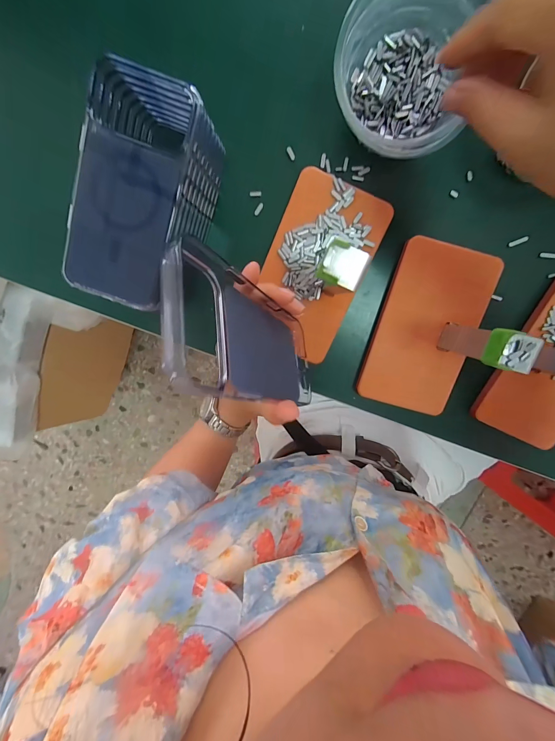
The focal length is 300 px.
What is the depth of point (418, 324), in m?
0.310
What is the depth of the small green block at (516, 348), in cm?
21.3
